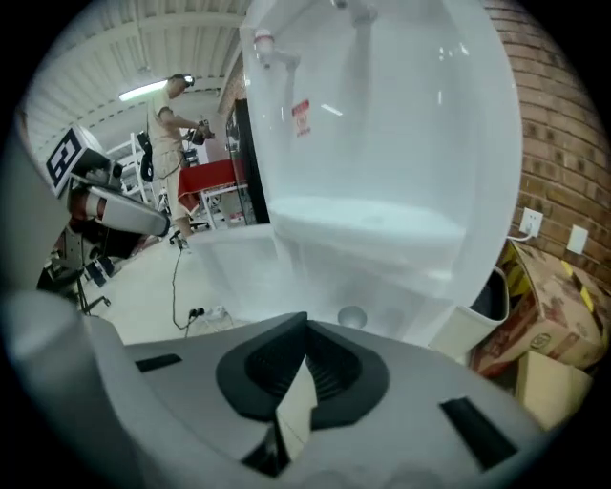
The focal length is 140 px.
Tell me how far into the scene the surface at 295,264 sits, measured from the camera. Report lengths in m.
0.309 meters
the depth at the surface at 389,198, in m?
0.110 meters
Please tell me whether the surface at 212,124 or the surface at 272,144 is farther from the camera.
The surface at 212,124
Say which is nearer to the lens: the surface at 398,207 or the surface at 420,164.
The surface at 420,164
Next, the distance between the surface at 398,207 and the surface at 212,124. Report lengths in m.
4.155 meters
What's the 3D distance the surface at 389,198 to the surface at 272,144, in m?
0.179 meters
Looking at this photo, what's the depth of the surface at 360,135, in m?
0.108 meters
